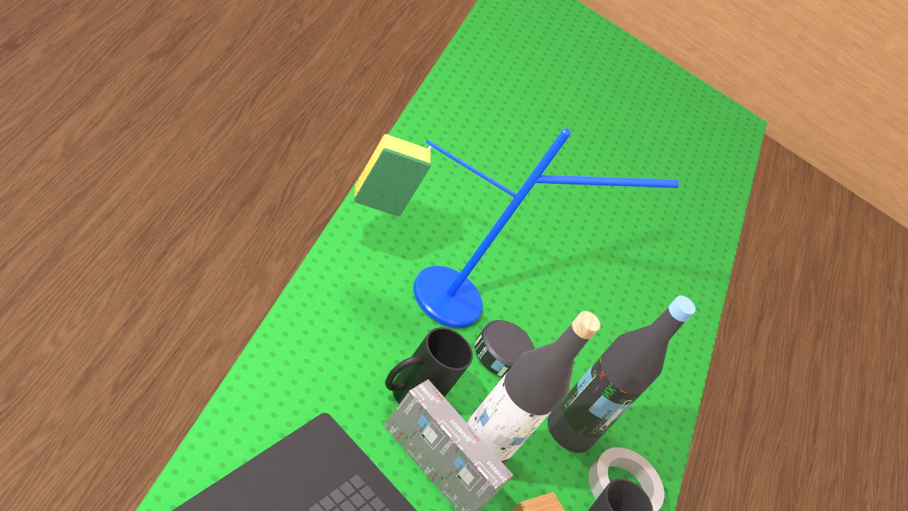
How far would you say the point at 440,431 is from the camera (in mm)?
1680

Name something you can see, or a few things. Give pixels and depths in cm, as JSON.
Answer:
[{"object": "bottle", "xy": [530, 389], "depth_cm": 164.2}]

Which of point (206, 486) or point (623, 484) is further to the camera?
point (623, 484)

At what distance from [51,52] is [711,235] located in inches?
69.32

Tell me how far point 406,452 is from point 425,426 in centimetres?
6.1

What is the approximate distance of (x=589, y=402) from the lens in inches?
71.19

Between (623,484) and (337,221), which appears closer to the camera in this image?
(623,484)

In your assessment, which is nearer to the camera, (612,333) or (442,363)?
(442,363)

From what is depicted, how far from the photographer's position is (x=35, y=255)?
282.5 centimetres

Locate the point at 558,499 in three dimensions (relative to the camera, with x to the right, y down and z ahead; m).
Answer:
(0.143, 0.335, 1.801)

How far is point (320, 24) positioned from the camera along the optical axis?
3827mm

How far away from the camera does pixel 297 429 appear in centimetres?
166.5

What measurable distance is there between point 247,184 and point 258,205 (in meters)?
0.067

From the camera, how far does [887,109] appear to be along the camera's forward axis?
4.394 m

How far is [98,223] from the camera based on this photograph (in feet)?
9.711

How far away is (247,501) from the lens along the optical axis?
1559 millimetres

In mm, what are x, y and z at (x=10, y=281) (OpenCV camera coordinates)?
(-928, 54, 2752)

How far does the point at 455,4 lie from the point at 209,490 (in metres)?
2.903
